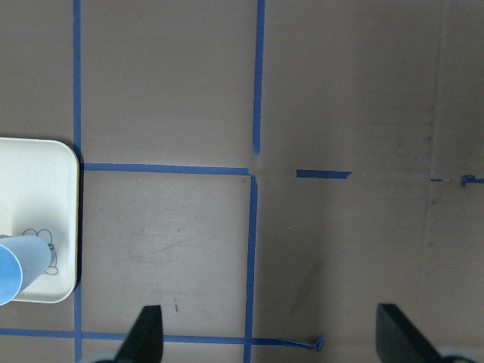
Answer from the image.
From the tips of the fingers, how far is it to the cup at x=26, y=256? [meters] Use a full sentence.
Right now, the cup at x=26, y=256 is 0.374 m from the gripper tips.

